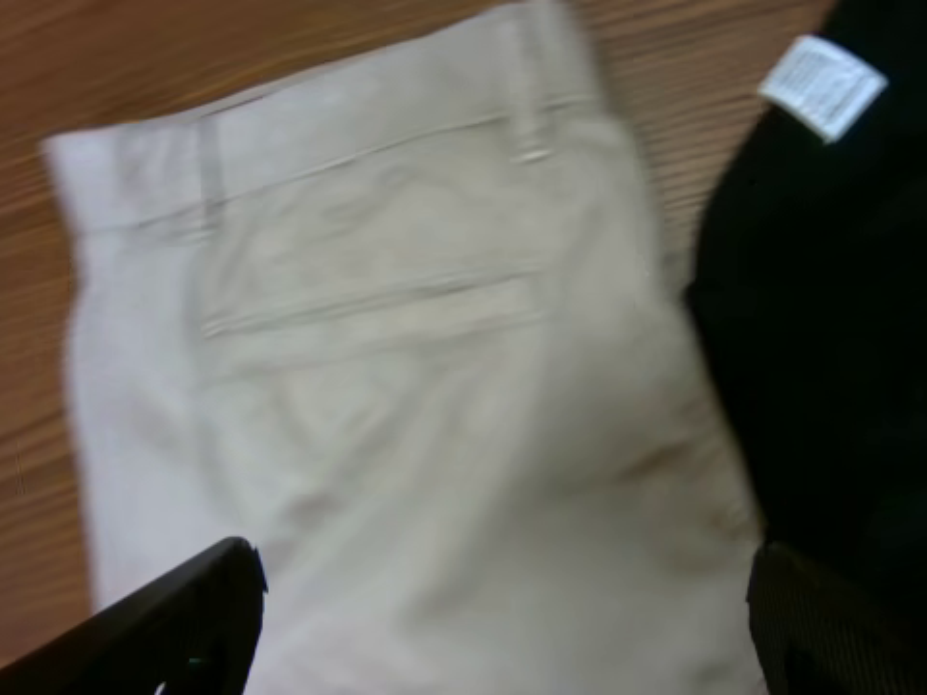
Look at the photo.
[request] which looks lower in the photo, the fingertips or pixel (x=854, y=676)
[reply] pixel (x=854, y=676)
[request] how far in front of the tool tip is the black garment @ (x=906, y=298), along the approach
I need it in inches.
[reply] 5.0
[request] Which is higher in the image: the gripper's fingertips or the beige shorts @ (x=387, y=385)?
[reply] the beige shorts @ (x=387, y=385)
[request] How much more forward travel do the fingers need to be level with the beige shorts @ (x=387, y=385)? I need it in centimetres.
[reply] 16.6
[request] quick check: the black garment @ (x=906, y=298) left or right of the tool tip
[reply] right
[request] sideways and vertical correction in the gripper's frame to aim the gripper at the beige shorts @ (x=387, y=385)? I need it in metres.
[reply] left by 0.051; down by 0.056
